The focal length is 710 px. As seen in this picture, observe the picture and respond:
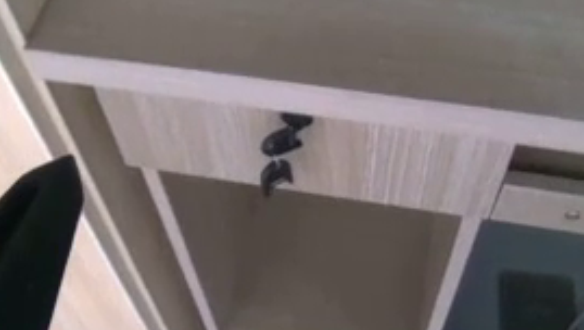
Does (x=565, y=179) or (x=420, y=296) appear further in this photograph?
(x=420, y=296)

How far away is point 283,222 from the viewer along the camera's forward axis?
1.001 metres

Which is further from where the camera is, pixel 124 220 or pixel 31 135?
pixel 124 220

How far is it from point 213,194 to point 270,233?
0.255 meters

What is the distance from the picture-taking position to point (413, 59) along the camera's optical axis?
42.0 centimetres

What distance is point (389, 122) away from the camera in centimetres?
42.4

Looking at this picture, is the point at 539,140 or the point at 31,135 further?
the point at 31,135

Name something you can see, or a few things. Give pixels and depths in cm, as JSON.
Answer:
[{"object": "drawer lock", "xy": [285, 148], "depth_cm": 45.5}]

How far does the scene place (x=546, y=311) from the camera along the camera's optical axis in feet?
3.391

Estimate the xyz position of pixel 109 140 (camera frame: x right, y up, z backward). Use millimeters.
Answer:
(-146, 19, -569)

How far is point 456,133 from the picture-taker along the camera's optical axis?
419 millimetres

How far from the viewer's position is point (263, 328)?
91.7 cm

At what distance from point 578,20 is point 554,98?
64mm

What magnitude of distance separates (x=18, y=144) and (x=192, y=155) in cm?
12.4

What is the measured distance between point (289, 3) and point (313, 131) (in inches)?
3.23

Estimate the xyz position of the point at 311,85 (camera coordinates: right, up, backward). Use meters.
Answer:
(0.012, 0.045, -0.413)

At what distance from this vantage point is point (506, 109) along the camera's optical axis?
39.9 cm

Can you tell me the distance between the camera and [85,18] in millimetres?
449
